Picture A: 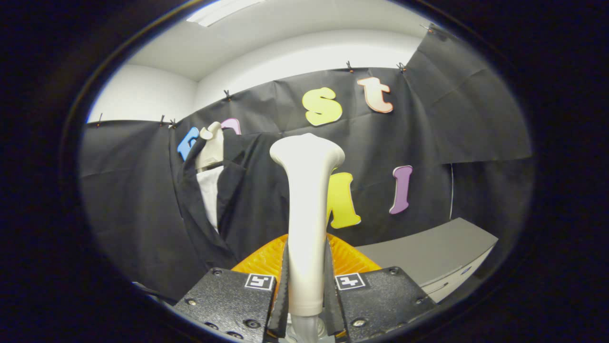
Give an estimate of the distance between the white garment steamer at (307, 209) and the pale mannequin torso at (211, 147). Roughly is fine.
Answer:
37 cm
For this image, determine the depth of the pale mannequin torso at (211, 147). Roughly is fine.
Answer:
36 cm
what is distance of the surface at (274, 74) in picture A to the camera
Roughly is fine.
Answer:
90 cm
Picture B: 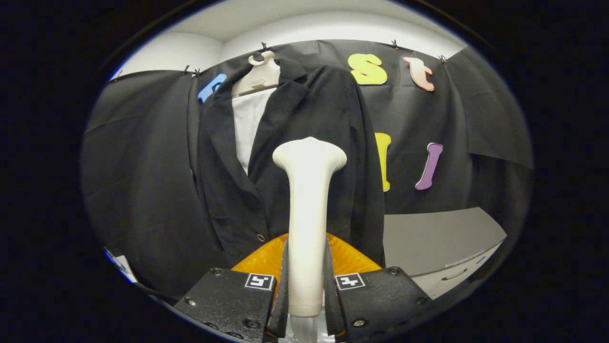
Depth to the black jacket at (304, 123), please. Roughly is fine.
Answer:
25 cm
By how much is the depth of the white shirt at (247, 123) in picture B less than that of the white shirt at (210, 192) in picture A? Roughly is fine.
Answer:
5 cm
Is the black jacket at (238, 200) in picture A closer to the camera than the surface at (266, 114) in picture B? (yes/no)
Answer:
No
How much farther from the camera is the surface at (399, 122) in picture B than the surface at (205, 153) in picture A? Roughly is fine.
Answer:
23 cm
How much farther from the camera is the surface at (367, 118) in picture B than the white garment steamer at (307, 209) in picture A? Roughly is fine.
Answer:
14 cm
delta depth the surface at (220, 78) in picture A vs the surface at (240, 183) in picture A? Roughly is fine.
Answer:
89 cm
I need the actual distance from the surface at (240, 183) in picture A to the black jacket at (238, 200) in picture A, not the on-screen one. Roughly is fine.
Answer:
4 cm
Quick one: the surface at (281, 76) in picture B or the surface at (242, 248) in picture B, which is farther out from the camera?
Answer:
The surface at (242, 248) in picture B
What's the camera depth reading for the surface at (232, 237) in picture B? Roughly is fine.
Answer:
32 cm
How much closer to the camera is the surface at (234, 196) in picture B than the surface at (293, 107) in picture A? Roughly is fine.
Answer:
46 cm
